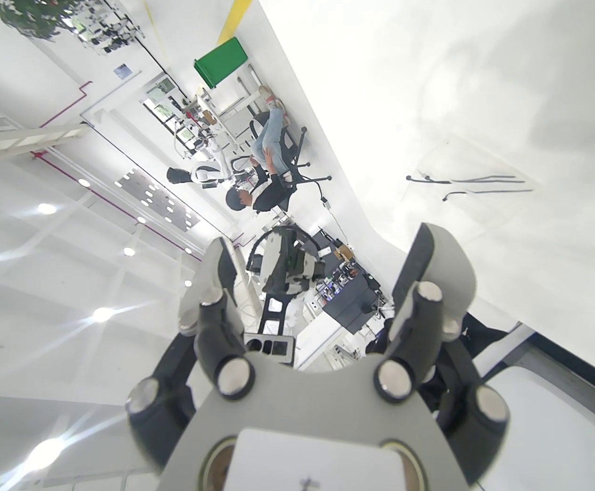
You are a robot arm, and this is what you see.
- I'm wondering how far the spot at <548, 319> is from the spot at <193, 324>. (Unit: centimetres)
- roughly 41 cm
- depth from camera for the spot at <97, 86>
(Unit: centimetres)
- roughly 446 cm
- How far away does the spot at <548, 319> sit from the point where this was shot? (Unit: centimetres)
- roughly 25 cm
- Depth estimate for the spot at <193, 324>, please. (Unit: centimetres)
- roughly 9 cm
